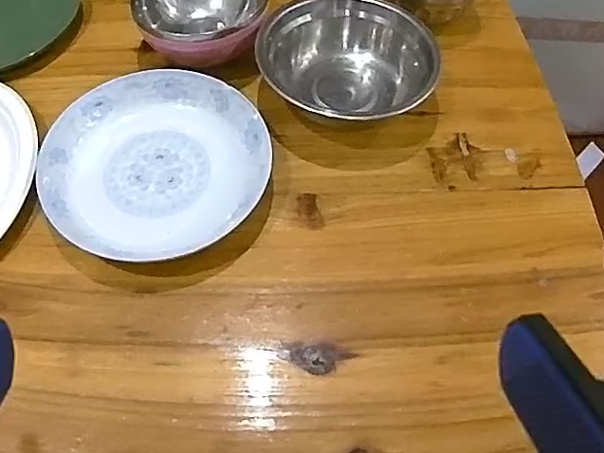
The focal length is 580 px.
Question: If the robot was trying to centre the green plate at (9, 15), did its aim overshoot to the left?
Answer: no

Question: Which way should the patterned blue-white plate at (156, 160) slide to get farther from the centre of the photo, right or left?
Answer: left

